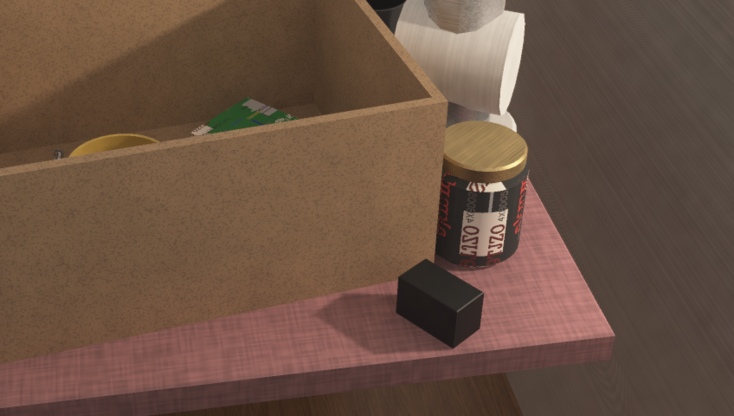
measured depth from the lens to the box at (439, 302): 0.930 m.
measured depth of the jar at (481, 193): 0.974 m.
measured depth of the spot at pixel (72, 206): 0.852 m.
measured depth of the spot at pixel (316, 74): 1.208 m.
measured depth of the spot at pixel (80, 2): 1.078 m.
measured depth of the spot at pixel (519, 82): 2.031 m.
